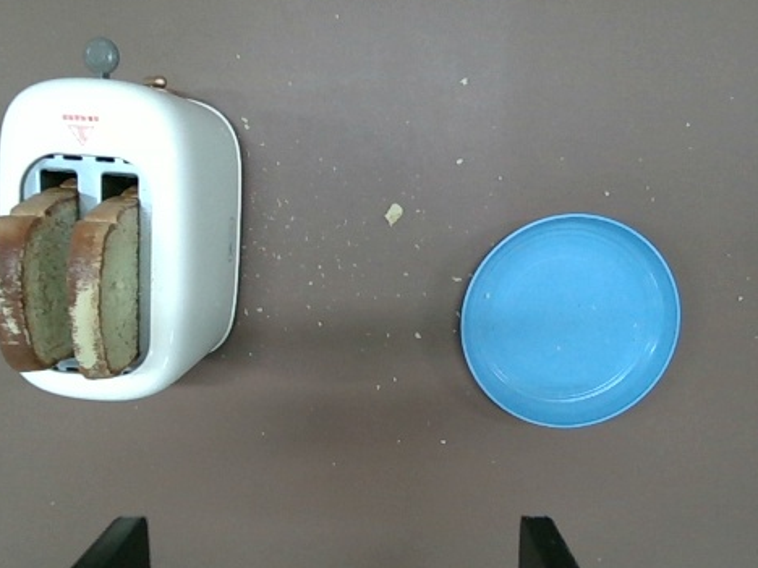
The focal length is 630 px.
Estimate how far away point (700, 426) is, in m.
0.605
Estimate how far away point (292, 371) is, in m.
0.602
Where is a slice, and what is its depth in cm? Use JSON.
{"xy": [31, 238], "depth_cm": 36.4}
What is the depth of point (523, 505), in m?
0.622
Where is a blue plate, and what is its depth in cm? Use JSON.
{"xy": [570, 317], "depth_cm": 58.3}
